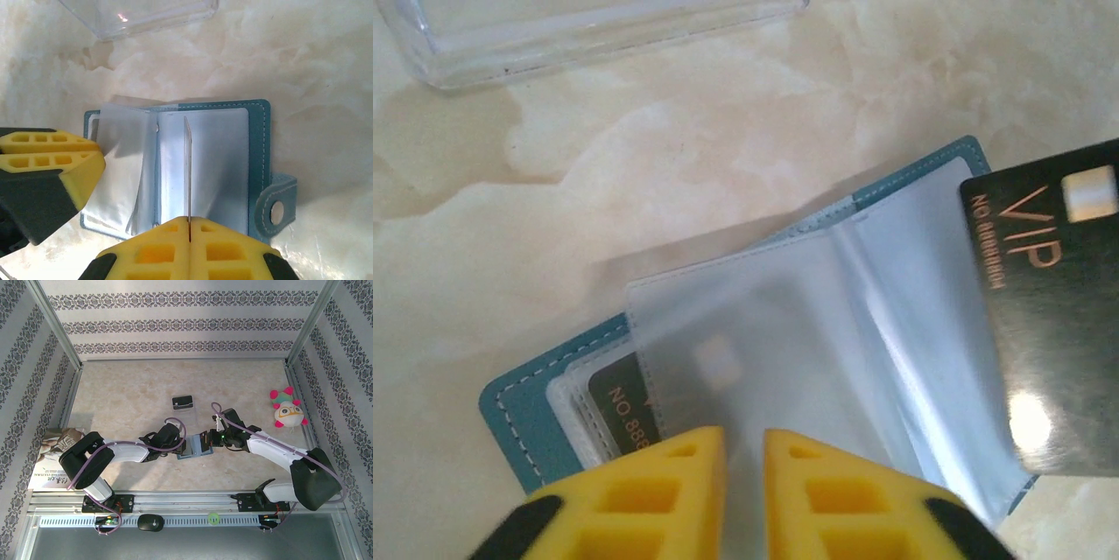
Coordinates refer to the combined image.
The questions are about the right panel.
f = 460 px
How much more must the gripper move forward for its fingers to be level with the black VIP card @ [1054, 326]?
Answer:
0.030m
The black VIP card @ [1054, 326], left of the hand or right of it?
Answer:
Right
